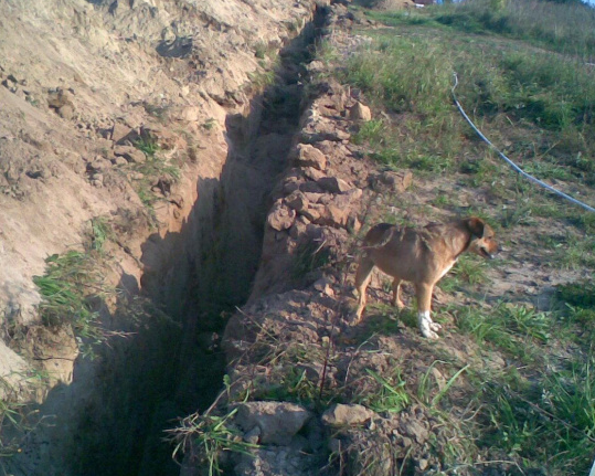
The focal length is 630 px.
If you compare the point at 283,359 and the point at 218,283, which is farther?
the point at 218,283

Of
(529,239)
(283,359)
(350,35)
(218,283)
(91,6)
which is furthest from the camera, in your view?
(350,35)

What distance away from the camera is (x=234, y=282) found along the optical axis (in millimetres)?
7891

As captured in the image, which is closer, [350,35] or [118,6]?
[118,6]

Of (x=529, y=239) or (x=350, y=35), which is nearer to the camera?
(x=529, y=239)

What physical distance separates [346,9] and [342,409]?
18.9m

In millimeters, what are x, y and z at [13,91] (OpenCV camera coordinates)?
(-3099, -1604, 6891)

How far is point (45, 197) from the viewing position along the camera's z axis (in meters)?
5.50

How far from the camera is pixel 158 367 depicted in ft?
19.5

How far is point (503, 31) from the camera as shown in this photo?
59.9ft

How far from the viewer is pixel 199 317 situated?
7144 mm

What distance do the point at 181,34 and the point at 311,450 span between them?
29.3 feet

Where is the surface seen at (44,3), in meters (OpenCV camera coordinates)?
(-3.59, -3.33, 8.97)

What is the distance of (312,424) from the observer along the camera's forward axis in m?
3.72

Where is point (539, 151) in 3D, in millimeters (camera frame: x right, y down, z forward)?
(3285, -1170, 8579)

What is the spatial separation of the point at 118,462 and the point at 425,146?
5461mm

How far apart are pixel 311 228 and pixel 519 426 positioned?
268cm

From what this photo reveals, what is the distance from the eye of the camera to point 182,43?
34.5 ft

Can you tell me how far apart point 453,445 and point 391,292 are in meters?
1.86

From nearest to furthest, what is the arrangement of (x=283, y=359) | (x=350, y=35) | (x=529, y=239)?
(x=283, y=359) → (x=529, y=239) → (x=350, y=35)

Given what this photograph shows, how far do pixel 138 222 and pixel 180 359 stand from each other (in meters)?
1.50

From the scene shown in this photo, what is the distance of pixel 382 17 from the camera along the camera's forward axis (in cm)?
2099

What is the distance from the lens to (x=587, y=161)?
816 centimetres
